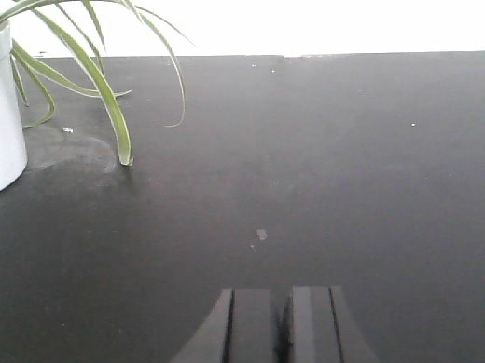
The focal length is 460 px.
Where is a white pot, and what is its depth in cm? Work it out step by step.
Location: (9, 158)
Edge pixels: (9, 30), (9, 183)
Apparent span = 183 − 30 = 153 px
Physical span ≈ 13.8 cm
Distance = focal length × physical span ÷ apparent span = 460 × 13.8 ÷ 153 = 41.5 cm
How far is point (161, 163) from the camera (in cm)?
47.8
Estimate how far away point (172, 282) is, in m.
0.332
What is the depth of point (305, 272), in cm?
34.3
